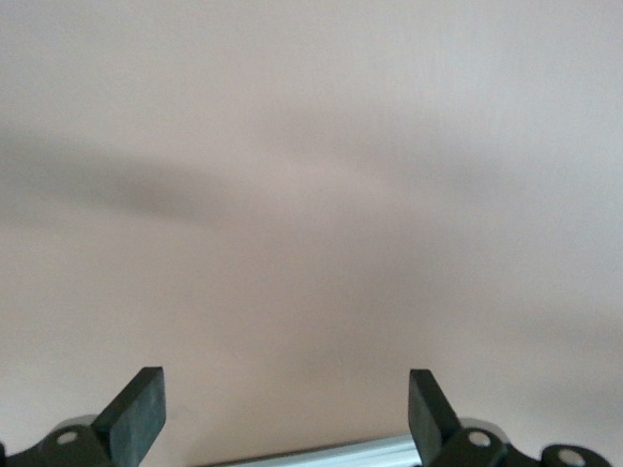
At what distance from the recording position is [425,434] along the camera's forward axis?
12.8 centimetres

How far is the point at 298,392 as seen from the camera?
397 millimetres

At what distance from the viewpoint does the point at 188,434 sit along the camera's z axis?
396 mm

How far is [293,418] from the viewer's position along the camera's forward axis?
0.41 metres

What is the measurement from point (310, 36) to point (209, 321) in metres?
0.23

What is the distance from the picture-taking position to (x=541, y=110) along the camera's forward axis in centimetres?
31.5

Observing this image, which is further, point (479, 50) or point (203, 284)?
point (203, 284)

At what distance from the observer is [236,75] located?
0.27m

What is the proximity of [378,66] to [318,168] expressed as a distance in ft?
0.26

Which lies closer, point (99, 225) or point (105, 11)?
point (105, 11)

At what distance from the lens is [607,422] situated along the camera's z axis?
512 millimetres

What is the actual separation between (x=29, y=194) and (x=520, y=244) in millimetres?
388

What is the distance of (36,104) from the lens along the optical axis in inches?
10.03

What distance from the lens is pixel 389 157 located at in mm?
310

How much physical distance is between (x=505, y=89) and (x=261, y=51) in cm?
17.9

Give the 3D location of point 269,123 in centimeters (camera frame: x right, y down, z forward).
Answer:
(-2.9, -7.5, 28.4)

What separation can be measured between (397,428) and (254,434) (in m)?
0.15

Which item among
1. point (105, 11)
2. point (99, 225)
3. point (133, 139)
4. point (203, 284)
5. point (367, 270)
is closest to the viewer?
point (105, 11)

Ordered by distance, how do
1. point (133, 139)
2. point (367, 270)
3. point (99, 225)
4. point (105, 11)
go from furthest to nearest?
point (367, 270)
point (99, 225)
point (133, 139)
point (105, 11)

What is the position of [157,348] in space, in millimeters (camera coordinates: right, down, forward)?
(-129, 97, 347)

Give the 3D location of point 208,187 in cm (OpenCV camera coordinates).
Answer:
(-7.4, -3.2, 29.6)

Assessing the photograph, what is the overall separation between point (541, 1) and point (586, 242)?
217 millimetres

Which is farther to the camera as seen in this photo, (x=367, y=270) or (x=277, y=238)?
(x=367, y=270)
